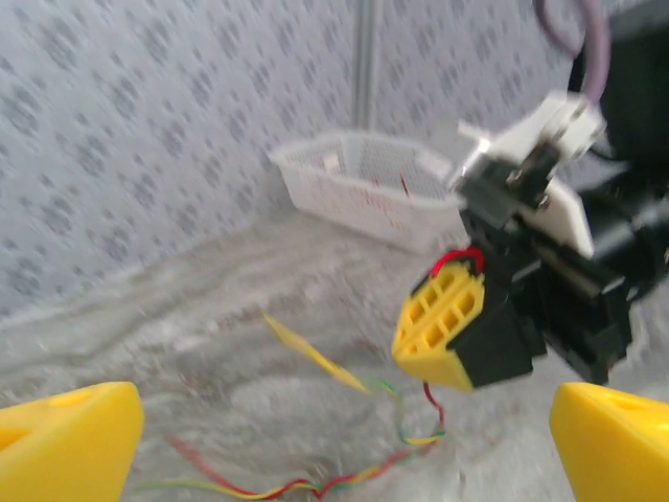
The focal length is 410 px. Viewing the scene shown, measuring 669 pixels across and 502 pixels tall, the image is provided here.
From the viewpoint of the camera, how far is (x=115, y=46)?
0.503m

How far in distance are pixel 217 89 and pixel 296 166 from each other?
16.8 cm

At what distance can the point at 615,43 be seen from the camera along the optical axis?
17.1 centimetres

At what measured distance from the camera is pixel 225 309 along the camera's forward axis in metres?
0.520

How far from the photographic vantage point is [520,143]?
0.158m

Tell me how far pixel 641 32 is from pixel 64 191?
586 mm

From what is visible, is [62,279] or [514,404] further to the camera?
[62,279]

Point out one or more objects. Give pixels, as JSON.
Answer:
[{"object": "red cable", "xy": [458, 254]}]

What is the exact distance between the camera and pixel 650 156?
190mm

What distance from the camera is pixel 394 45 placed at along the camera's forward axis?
0.799 meters

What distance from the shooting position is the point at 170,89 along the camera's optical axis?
0.573 m

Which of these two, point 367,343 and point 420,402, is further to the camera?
point 367,343

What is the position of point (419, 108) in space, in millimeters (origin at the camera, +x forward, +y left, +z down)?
(816, -160, -286)

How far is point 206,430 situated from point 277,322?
0.517 ft

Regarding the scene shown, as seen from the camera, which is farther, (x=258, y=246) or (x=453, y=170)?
(x=258, y=246)

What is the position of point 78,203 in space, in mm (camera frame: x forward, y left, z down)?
(532, 341, -63)

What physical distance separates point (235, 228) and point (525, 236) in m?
0.576

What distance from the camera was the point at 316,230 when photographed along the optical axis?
2.333ft
